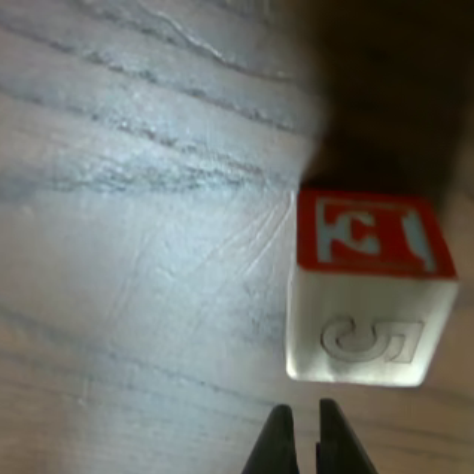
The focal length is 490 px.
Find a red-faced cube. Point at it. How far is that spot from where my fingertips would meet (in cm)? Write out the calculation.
Where the fingertips would meet: at (291, 443), depth ≈ 9.5 cm
Red-faced cube: at (374, 282), depth ≈ 8.0 cm
Forward = object depth - fingertip depth = 8.0 - 9.5 = -1.5 cm
Right of the fingertips ≈ 1.4 cm
Down from the fingertips ≈ -3.2 cm
Straight-line distance = √(forward² + right² + down²) = √((-1.5)² + 1.4² + (-3.2)²) = 3.8 cm
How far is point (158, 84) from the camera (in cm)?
9.5
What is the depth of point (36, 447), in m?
0.18
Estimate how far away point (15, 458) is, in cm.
18.0
